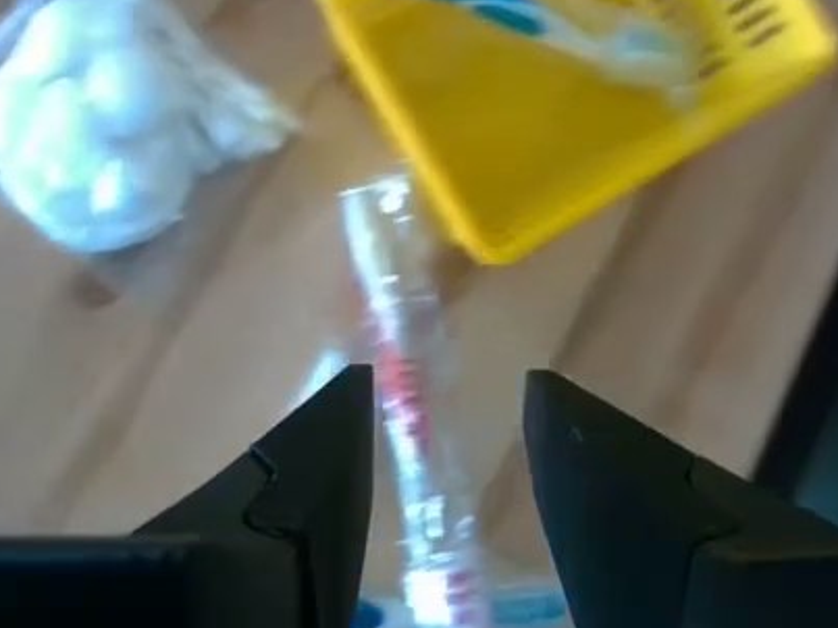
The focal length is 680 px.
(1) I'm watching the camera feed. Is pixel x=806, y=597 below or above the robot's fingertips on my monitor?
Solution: Below
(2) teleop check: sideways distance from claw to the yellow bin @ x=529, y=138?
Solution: 45 mm to the right
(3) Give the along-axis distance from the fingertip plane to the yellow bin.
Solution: Approximately 173 mm
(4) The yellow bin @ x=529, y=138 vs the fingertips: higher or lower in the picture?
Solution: Higher
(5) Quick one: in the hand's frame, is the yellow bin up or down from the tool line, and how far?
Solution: 20 mm up
